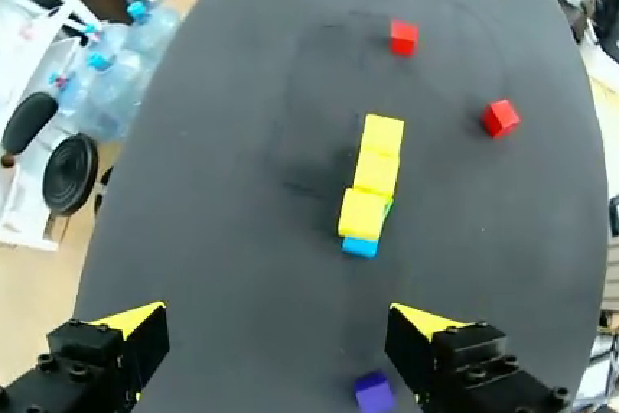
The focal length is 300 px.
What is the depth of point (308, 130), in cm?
33.2
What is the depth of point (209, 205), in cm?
33.4
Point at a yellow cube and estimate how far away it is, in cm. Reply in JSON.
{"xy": [362, 215], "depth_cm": 20.9}
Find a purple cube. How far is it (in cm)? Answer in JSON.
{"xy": [371, 389], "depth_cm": 22.2}
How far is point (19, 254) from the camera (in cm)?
136.4
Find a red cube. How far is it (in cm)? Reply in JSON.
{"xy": [499, 119], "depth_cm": 25.5}
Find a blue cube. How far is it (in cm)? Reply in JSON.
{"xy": [358, 247], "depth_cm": 26.1}
